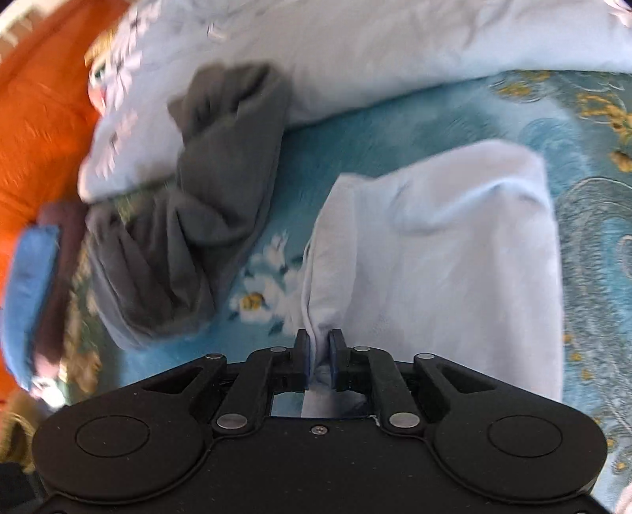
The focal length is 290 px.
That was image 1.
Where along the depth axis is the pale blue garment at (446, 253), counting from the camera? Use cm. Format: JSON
{"answer_cm": 16.0}
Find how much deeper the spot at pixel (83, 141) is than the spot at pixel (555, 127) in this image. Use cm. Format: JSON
{"answer_cm": 48.1}
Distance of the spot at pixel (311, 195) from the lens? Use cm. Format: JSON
{"answer_cm": 28.0}
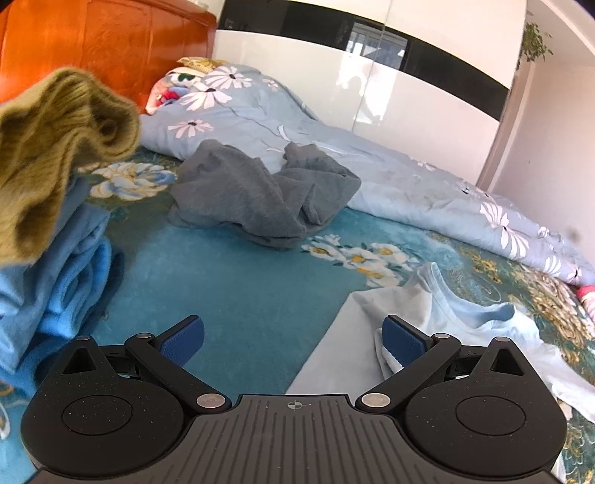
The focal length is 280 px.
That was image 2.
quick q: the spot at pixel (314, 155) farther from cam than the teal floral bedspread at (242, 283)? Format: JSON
{"answer": true}
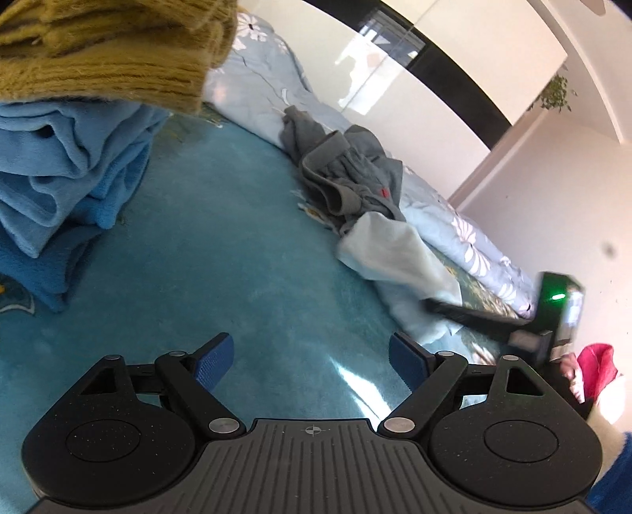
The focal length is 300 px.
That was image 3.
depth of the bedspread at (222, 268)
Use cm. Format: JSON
{"answer_cm": 26.6}
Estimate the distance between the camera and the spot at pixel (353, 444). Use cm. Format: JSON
{"answer_cm": 5.5}
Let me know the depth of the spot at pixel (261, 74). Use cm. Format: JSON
{"answer_cm": 76.1}
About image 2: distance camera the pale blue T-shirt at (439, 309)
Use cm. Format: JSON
{"answer_cm": 34.1}
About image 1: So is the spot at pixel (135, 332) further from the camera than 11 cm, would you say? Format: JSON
{"answer": true}
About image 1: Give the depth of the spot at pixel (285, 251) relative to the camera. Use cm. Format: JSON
{"answer_cm": 27.4}
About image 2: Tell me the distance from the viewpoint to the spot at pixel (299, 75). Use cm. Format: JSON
{"answer_cm": 152.3}
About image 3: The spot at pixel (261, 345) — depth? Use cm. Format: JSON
{"answer_cm": 23.1}
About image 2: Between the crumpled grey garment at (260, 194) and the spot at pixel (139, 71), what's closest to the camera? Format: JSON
{"answer": "crumpled grey garment at (260, 194)"}
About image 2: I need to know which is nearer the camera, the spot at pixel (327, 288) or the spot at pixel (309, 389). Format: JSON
{"answer": "spot at pixel (309, 389)"}
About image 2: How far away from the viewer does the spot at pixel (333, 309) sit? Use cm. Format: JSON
{"answer_cm": 33.4}
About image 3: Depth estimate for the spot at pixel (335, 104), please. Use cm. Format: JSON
{"answer_cm": 166.4}
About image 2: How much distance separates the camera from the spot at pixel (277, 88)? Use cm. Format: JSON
{"answer_cm": 125.3}
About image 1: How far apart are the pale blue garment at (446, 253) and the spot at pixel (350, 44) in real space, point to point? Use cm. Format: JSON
{"answer_cm": 25.3}
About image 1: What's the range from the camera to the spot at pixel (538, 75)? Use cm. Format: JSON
{"answer_cm": 19.8}
